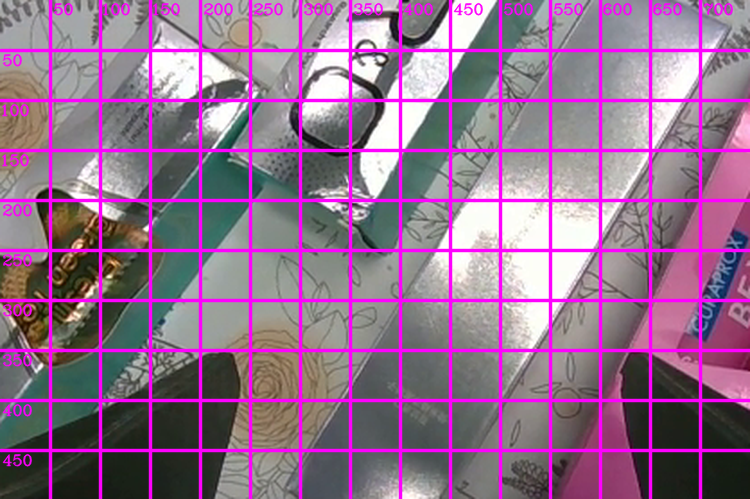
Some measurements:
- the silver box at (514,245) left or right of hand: Right.
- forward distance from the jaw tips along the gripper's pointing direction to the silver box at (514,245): 4 cm.
